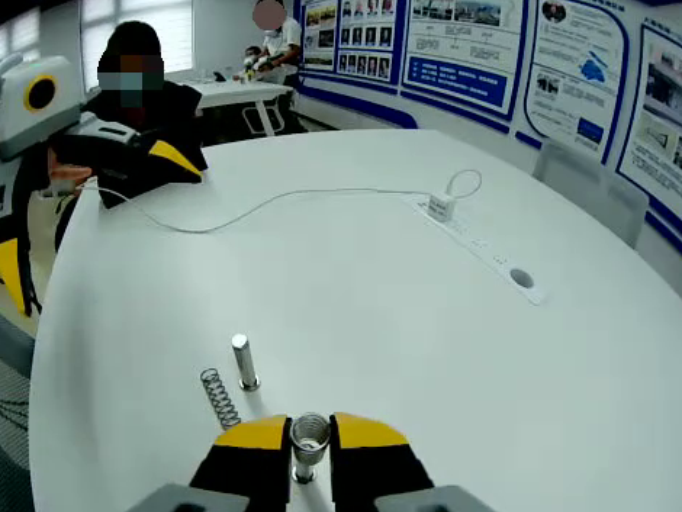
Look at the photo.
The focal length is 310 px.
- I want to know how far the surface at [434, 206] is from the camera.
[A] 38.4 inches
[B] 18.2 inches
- [B]
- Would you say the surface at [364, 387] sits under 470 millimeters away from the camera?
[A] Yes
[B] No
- [A]
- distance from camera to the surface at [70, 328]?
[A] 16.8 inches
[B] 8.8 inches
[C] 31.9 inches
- [B]
